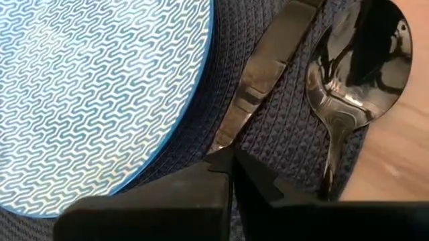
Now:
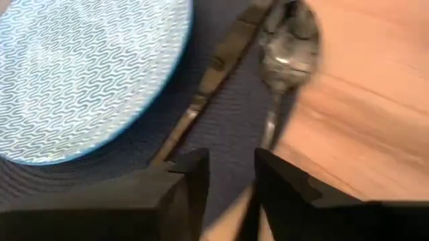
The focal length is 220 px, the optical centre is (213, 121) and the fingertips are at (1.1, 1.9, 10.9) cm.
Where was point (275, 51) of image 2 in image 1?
[333, 85]
